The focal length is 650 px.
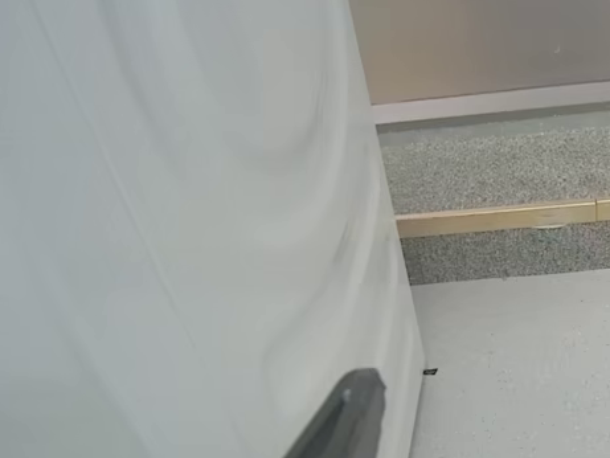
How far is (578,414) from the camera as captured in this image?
2.205 ft

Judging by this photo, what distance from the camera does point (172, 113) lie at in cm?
32.5

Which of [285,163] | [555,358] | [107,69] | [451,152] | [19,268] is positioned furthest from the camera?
[451,152]

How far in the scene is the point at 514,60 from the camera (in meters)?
1.109

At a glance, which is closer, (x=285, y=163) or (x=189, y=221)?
(x=189, y=221)

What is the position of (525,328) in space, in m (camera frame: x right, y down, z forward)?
(0.287, 0.132, 0.831)

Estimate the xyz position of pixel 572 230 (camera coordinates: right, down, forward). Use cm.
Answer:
(37.1, -0.2, 87.5)

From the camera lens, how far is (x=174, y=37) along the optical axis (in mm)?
332

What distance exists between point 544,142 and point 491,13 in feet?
0.756

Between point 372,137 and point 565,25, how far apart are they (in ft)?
1.976

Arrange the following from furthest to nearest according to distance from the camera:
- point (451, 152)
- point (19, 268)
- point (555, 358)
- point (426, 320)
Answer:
point (451, 152)
point (426, 320)
point (555, 358)
point (19, 268)

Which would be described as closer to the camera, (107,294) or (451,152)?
(107,294)

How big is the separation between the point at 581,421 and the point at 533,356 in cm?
12.9

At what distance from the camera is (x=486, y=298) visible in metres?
0.911

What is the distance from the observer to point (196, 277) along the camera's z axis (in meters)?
0.329

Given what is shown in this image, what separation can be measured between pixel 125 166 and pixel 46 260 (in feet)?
0.182

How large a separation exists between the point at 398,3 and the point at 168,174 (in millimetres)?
894

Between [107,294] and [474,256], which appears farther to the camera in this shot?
[474,256]

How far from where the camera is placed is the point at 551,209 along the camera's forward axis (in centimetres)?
87.3

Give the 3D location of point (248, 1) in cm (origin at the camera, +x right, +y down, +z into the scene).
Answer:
(-2.9, -13.0, 41.3)

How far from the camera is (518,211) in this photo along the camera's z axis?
0.887 meters

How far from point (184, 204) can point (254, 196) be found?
0.075 m

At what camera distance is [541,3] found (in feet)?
3.453
